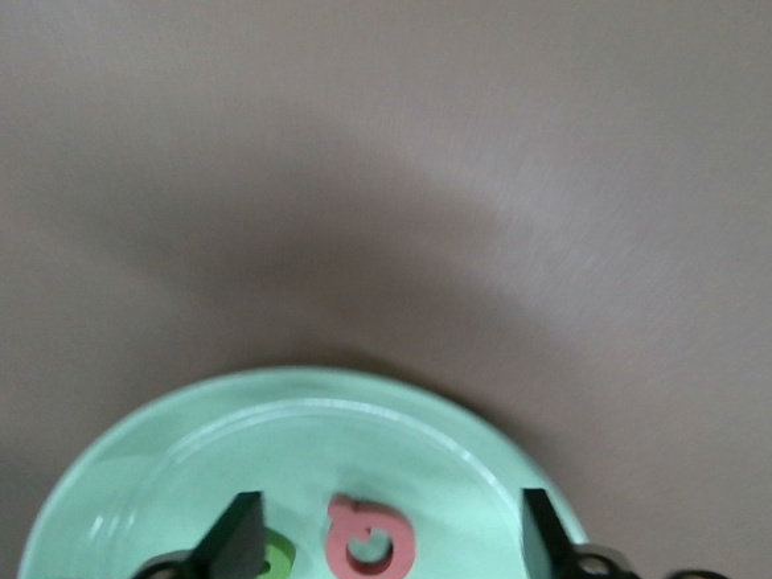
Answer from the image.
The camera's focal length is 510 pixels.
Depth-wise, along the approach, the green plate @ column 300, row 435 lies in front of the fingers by 1.8 cm.
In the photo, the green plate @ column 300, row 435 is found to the left of the gripper.
